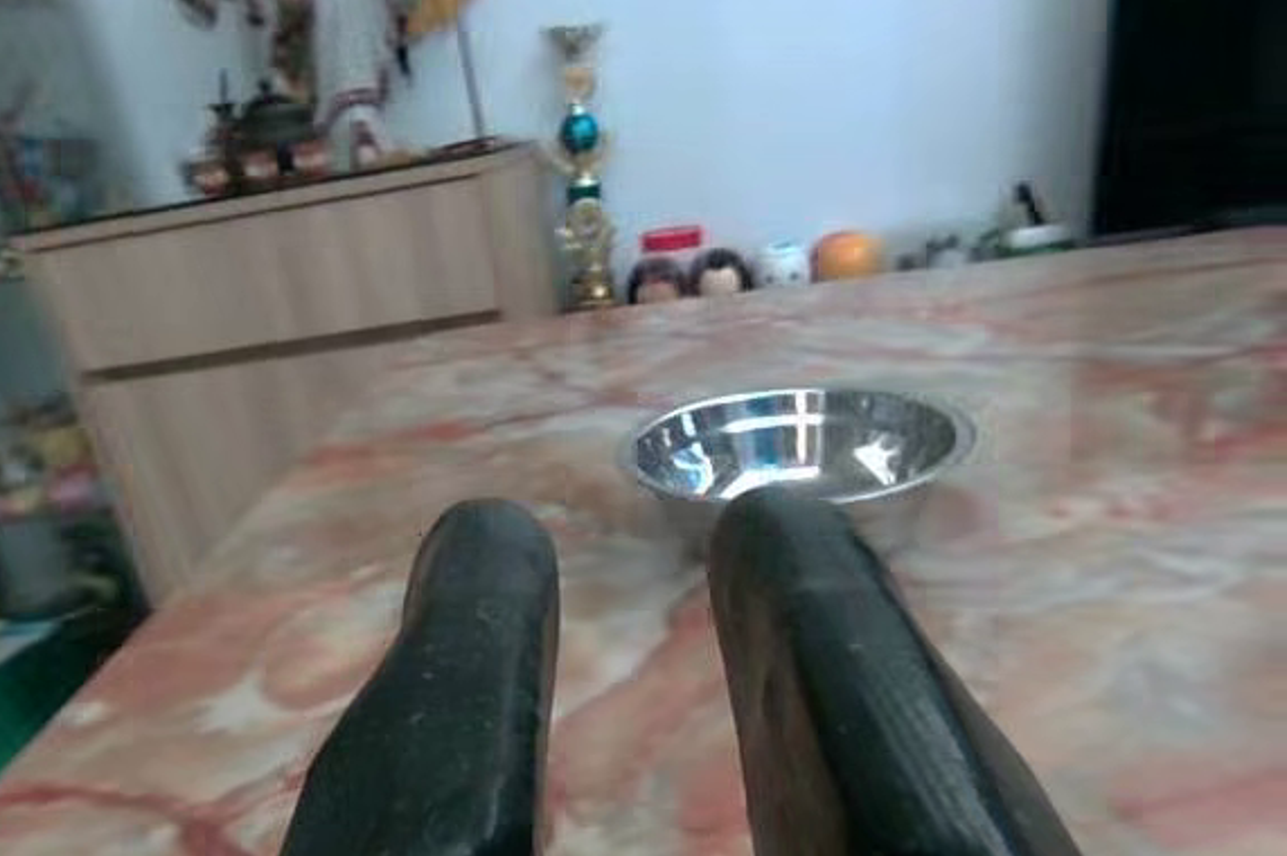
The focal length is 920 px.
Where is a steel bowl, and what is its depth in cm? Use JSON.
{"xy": [801, 442], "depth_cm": 42.4}
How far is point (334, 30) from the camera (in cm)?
122.3
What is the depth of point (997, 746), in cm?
6.4
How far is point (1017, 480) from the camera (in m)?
0.42
